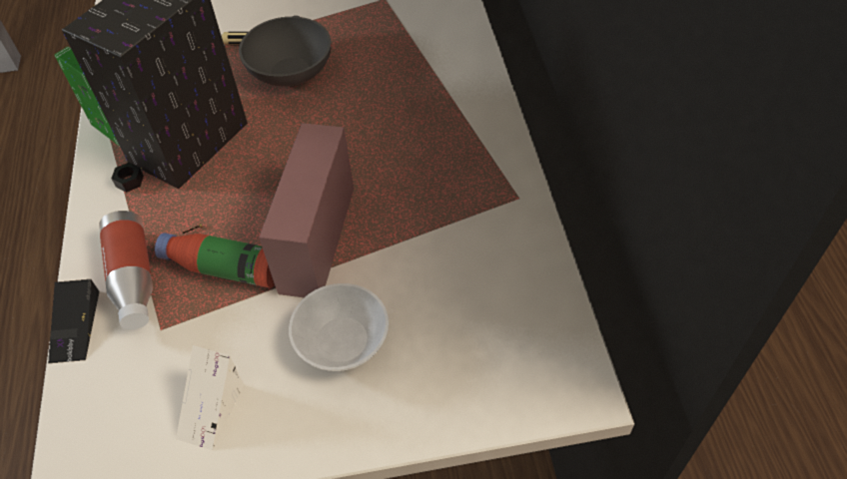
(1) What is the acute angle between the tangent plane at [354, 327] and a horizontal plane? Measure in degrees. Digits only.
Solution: 0
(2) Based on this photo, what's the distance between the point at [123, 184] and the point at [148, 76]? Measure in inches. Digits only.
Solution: 7
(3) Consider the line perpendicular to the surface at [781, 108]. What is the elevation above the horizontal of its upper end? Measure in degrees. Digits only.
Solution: 0
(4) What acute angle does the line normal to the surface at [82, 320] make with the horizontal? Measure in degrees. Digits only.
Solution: 74
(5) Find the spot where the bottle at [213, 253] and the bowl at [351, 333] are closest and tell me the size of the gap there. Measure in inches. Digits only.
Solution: 2
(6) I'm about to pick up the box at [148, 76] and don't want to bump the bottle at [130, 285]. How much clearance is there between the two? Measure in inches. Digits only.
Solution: 3
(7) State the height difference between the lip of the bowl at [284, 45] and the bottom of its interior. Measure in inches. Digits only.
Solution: 2
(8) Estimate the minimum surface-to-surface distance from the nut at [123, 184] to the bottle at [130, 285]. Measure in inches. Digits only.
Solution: 3
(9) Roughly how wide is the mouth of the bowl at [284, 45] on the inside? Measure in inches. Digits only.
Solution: 5
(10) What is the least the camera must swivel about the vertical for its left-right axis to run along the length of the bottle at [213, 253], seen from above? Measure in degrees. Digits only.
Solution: 15
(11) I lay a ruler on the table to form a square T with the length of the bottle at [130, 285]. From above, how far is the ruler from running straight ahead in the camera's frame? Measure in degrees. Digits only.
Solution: 71
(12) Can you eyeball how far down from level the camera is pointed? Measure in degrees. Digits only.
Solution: 53
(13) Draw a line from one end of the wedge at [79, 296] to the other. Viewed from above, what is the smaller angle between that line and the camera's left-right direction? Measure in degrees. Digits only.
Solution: 85
